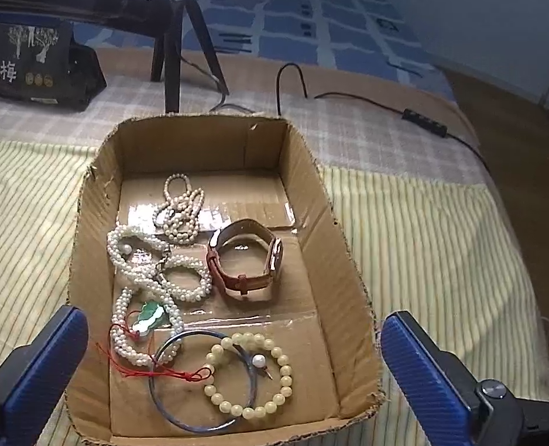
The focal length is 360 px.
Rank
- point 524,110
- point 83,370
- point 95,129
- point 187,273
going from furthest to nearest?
point 524,110, point 95,129, point 187,273, point 83,370

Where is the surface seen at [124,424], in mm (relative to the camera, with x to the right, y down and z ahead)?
(-92, 132, 191)

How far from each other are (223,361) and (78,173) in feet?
0.779

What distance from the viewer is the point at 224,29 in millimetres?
653

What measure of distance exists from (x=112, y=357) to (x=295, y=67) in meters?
0.484

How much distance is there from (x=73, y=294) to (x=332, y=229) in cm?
17.9

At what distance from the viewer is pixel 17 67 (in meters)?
0.355

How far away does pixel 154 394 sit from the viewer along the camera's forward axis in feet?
0.648

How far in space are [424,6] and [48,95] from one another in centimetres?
163.6

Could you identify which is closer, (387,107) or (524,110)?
(387,107)

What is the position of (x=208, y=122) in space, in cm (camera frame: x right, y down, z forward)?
(-5.9, -9.0, 31.2)

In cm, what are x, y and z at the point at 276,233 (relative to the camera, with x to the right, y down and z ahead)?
(0.2, 0.9, 31.3)

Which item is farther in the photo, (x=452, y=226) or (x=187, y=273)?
(x=452, y=226)

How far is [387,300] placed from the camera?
0.287m

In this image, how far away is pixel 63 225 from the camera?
11.26 inches

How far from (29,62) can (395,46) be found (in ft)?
2.444

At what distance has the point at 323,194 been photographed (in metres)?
0.269

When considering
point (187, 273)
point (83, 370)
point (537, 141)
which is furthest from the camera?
point (537, 141)

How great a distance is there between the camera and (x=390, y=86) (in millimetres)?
544

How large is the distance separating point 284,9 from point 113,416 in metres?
0.905

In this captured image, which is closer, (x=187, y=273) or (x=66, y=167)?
(x=187, y=273)

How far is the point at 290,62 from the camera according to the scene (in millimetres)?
538

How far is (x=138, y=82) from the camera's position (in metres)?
0.451
